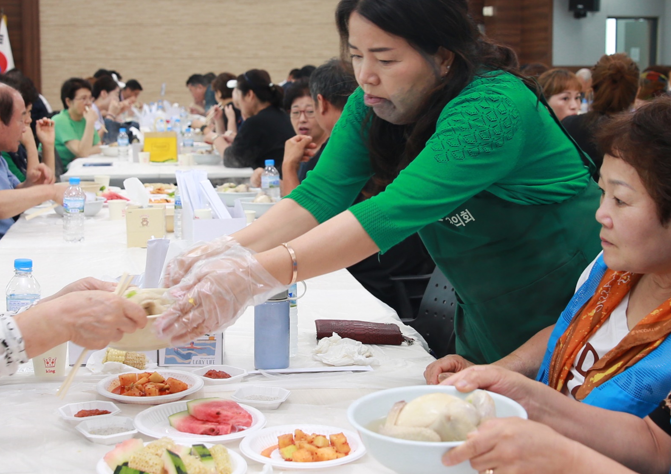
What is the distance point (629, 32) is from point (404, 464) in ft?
48.3

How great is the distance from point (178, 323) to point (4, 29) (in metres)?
11.9

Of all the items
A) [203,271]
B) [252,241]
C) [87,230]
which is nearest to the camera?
[203,271]

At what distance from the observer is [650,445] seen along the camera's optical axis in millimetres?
1575

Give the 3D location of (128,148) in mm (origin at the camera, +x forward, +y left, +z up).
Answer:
(8554, 1789, 768)

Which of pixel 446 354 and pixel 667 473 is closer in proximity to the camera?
pixel 667 473

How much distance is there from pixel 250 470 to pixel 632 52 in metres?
14.5

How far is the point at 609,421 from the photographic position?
157cm

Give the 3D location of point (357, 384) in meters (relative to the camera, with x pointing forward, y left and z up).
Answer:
(2.03, -0.05, -0.30)

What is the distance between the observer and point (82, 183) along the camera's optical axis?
17.9ft

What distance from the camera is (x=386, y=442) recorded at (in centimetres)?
133

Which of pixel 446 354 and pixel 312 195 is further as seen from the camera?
pixel 446 354

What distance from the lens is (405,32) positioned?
6.65ft

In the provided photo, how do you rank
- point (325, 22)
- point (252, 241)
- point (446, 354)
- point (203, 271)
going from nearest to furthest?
point (203, 271) → point (252, 241) → point (446, 354) → point (325, 22)

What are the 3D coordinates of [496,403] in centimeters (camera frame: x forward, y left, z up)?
(149, -24, -25)

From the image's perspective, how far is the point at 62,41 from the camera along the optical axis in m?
14.0

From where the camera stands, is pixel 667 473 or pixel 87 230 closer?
pixel 667 473

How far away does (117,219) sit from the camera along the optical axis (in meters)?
4.68

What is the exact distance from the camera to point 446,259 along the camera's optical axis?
2.28 m

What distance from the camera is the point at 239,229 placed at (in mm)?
2446

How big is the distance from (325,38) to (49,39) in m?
3.93

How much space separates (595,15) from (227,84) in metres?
6.97

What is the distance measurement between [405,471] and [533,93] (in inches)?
40.2
